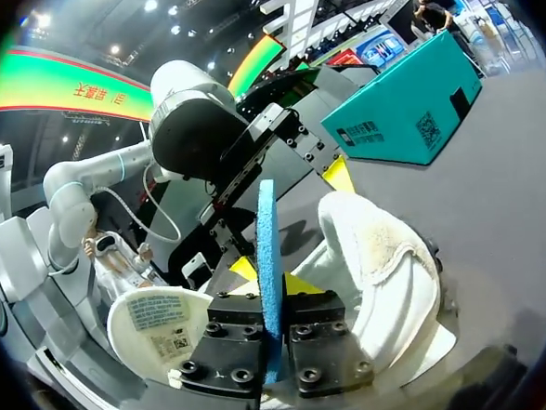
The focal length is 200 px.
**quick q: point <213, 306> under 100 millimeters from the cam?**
Yes

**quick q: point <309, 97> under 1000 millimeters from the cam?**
No

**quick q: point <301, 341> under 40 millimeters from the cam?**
No

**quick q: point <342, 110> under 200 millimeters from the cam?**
No

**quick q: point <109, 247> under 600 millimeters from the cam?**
No

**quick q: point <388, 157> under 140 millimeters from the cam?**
No

